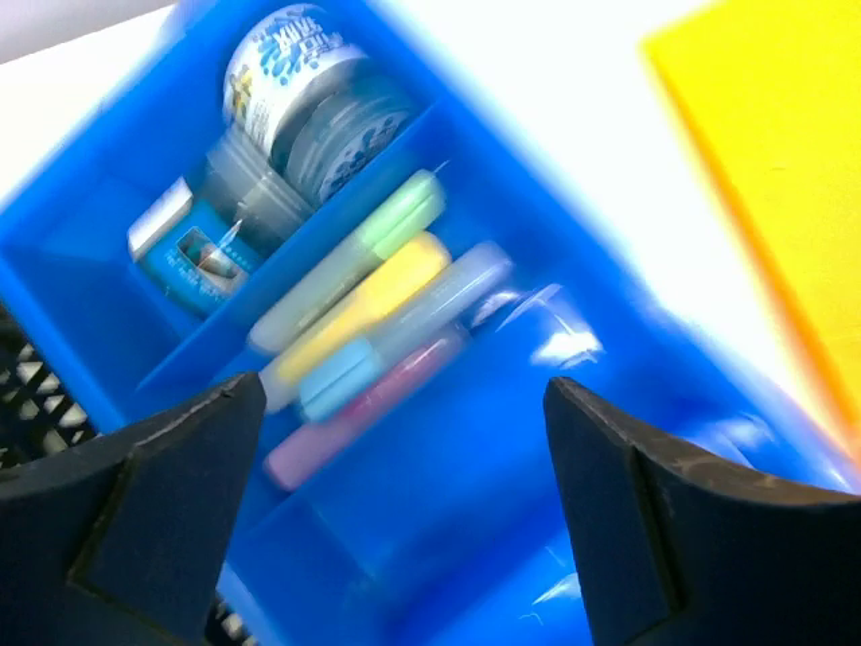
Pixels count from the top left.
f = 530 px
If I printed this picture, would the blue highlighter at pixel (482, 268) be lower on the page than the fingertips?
No.
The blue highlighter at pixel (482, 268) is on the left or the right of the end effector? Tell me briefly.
Looks like right.
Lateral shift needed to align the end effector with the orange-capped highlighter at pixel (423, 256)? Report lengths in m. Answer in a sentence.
It comes to 0.006 m to the right.
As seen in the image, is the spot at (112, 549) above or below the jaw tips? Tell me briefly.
The spot at (112, 549) appears below the jaw tips in the image.
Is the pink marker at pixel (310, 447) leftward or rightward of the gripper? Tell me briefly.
Left!
